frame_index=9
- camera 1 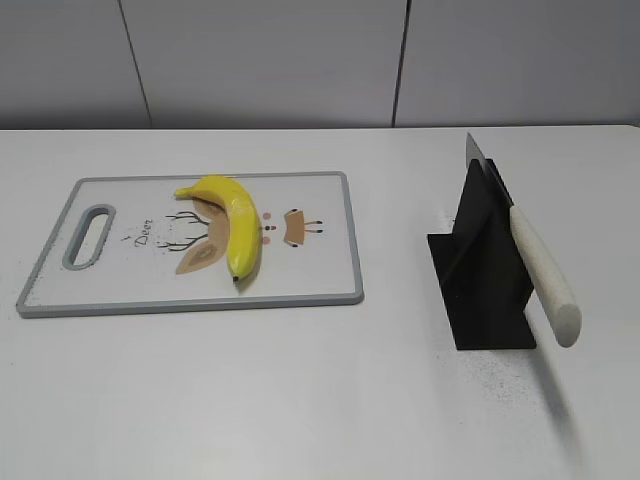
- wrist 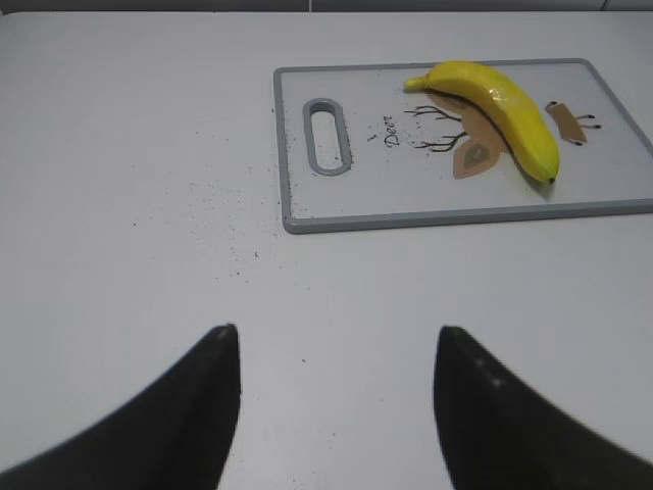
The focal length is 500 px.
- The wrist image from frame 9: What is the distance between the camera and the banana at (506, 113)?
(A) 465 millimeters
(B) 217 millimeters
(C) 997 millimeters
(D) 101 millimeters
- A
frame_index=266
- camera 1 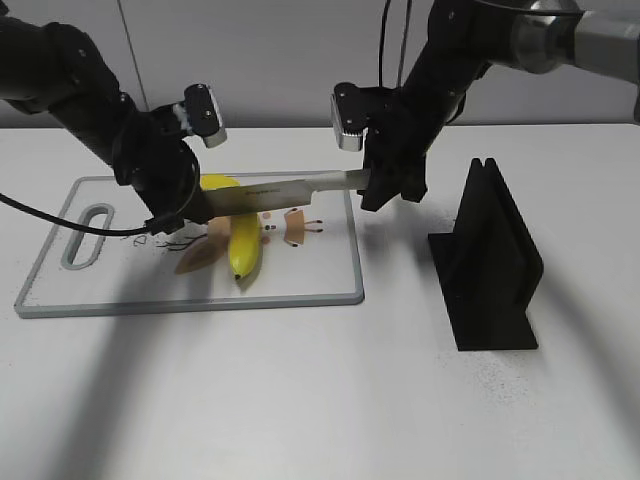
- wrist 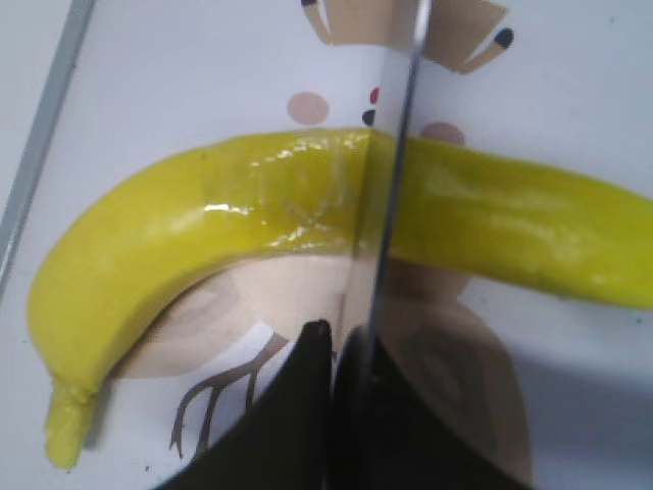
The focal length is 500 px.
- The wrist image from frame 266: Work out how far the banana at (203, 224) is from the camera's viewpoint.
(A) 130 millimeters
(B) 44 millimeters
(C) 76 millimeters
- A
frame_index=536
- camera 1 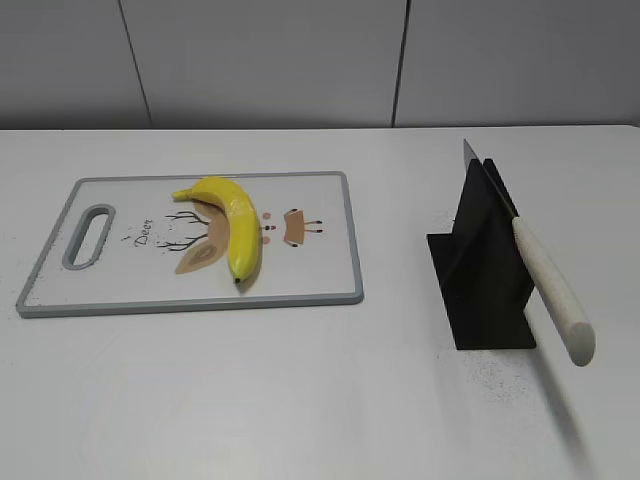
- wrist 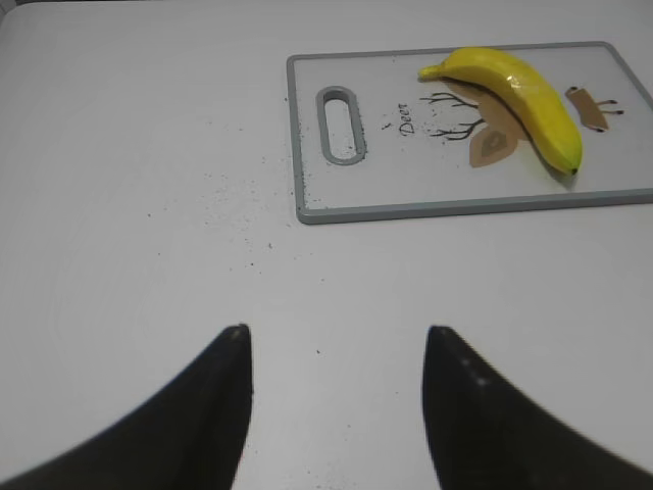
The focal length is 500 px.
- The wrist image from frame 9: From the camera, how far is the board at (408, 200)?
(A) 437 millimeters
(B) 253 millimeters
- A
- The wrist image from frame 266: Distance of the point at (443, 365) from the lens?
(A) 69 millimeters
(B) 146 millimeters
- B
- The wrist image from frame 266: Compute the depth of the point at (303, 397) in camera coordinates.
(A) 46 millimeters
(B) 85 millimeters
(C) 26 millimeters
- B
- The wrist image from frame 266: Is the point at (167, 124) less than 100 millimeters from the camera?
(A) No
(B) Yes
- A
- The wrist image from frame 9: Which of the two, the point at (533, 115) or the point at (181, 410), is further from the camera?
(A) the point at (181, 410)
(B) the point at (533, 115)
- B
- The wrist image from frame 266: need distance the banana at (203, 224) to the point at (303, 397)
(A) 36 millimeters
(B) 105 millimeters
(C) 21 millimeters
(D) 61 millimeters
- D
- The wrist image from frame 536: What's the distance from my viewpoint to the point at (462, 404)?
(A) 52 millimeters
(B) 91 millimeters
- B
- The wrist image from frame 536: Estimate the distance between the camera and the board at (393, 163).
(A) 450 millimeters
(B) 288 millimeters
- A
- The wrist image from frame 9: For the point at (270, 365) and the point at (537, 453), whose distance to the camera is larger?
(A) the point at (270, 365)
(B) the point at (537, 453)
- A
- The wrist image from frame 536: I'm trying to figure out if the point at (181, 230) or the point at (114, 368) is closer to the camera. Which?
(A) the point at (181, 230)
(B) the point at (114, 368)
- B
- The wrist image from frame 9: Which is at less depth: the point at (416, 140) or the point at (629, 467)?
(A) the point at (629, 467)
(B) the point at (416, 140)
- A
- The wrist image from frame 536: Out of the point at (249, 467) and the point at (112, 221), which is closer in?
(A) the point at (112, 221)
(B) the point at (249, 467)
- B
